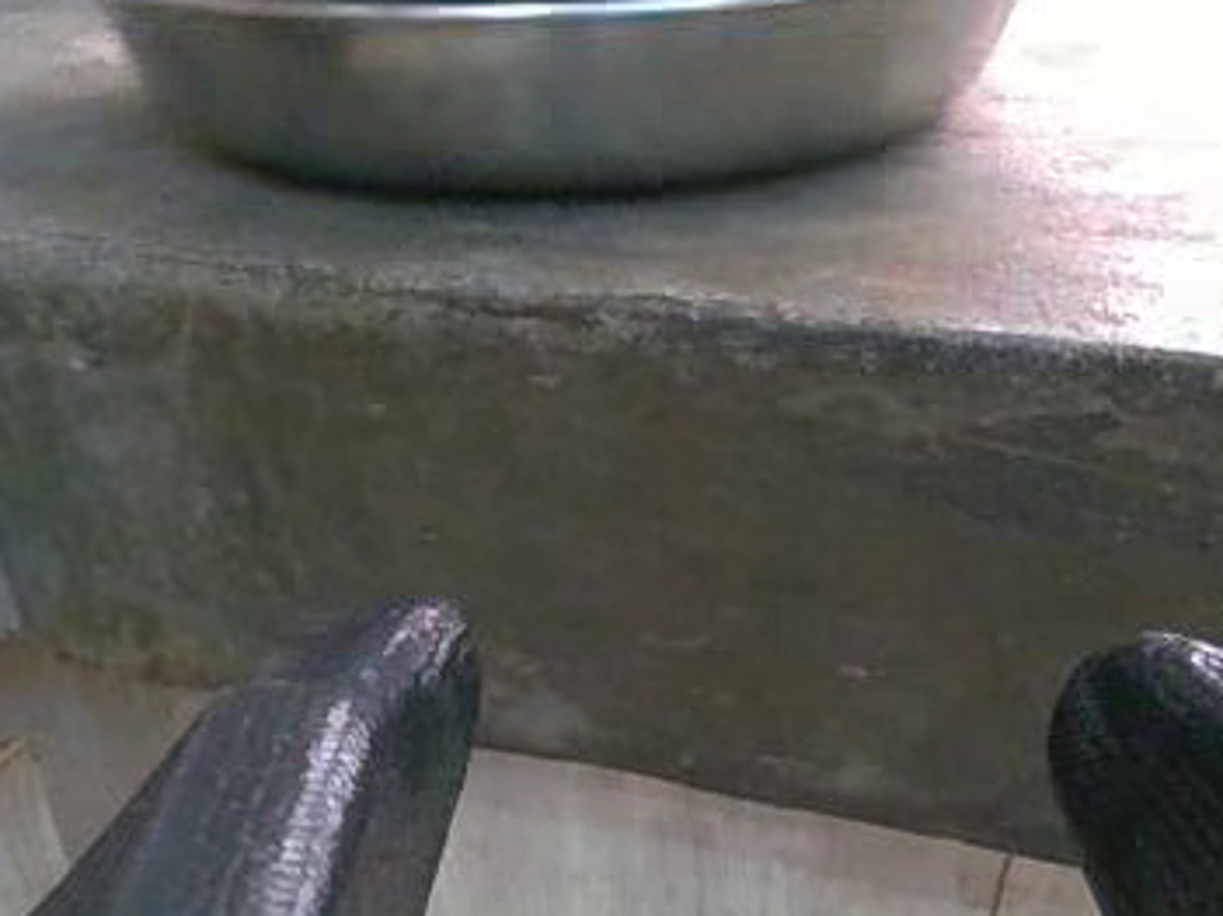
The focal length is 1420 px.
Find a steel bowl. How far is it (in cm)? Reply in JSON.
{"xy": [573, 95], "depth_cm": 19.2}
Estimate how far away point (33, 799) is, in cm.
25.7
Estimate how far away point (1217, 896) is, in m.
0.079
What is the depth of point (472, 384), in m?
0.185
